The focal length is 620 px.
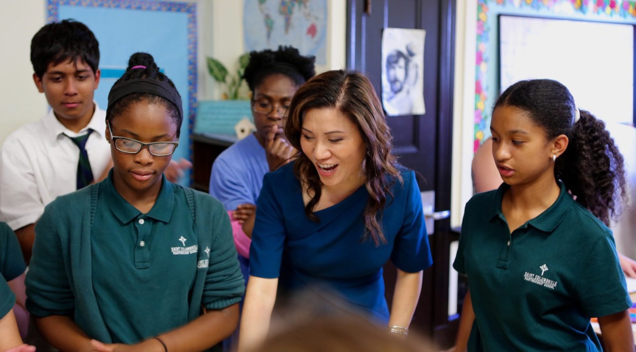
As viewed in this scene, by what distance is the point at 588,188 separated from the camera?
1.66 m

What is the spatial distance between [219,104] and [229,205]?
5.05 ft

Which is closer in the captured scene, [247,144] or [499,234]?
[499,234]

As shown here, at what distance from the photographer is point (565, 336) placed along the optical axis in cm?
154

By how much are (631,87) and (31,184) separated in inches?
151

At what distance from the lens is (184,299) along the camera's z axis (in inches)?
62.1

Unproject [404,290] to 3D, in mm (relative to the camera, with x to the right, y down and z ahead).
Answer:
(266, 351, 1888)

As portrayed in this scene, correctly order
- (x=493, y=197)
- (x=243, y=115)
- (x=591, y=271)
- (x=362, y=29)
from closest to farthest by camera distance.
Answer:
1. (x=591, y=271)
2. (x=493, y=197)
3. (x=362, y=29)
4. (x=243, y=115)

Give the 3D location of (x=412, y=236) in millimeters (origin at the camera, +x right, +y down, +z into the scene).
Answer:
(286, 182, 1866)

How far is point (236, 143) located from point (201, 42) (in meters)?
1.75

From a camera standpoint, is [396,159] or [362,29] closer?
[396,159]

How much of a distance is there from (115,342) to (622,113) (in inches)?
151

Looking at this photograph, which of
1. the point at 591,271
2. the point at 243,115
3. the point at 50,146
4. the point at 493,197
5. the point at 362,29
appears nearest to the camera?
the point at 591,271

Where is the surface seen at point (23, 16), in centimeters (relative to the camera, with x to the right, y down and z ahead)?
(-147, -80, 309)

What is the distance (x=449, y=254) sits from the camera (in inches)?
139

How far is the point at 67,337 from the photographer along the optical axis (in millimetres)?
1482

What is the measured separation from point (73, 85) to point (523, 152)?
1.46 metres

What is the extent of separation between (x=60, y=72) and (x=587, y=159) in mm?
1665

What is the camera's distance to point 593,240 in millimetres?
1522

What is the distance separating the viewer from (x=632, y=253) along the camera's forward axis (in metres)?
2.47

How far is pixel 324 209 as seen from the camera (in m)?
1.84

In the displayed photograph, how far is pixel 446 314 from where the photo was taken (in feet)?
11.7

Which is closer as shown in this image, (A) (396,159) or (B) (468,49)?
(A) (396,159)
